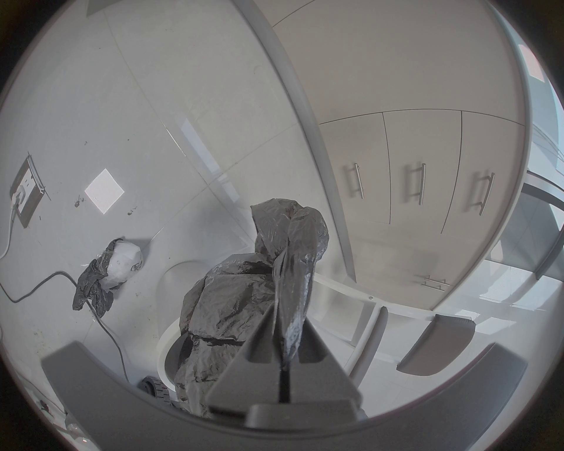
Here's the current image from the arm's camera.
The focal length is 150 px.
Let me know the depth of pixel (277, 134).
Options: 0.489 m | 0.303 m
0.489 m
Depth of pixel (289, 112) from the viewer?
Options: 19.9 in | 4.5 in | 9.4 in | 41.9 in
19.9 in
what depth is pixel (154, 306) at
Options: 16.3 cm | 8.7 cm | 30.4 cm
30.4 cm
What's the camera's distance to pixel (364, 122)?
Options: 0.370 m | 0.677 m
0.370 m
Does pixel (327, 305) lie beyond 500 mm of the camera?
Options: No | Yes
Yes
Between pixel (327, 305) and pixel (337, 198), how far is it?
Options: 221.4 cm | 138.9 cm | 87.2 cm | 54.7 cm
87.2 cm
